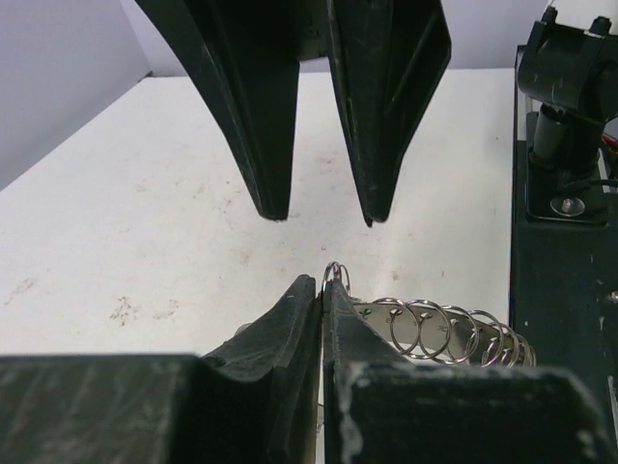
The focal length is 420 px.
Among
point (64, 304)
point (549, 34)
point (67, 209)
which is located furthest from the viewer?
point (67, 209)

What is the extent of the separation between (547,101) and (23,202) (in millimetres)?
666

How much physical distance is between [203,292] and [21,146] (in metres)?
0.511

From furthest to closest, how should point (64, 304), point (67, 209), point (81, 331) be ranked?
1. point (67, 209)
2. point (64, 304)
3. point (81, 331)

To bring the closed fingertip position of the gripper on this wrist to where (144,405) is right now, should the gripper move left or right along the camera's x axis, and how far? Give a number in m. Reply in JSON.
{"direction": "left", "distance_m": 0.017}

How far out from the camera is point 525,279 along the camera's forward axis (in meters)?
0.348

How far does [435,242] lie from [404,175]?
0.114 m

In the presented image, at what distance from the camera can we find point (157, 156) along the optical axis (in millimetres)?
631

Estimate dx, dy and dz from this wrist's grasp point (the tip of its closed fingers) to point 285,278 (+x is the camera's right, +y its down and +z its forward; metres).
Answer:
(-0.027, 0.027, 0.257)

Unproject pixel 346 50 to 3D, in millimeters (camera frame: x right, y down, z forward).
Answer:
(12, -56, 130)

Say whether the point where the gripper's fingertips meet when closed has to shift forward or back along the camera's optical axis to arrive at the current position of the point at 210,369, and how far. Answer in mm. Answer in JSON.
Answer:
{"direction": "back", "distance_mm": 109}

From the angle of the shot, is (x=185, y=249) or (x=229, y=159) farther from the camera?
(x=229, y=159)

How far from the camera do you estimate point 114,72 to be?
2.791ft

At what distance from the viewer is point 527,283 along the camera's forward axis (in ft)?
1.130

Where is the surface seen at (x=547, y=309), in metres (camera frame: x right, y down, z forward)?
(0.192, 0.063, 0.323)

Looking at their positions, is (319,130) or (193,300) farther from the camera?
(319,130)

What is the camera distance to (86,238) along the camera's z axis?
517 mm

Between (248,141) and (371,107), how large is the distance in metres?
0.049

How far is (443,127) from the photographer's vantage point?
21.45 inches

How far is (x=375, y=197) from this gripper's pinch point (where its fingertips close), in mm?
37

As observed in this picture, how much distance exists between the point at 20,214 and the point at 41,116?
0.771ft

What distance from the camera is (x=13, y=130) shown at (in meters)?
0.694

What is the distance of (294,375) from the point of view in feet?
0.258

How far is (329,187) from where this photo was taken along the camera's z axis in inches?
19.53

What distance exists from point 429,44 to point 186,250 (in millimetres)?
370

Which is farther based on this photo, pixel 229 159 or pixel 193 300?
pixel 229 159

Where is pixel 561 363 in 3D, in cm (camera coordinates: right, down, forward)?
(18.4, 9.6, 29.0)
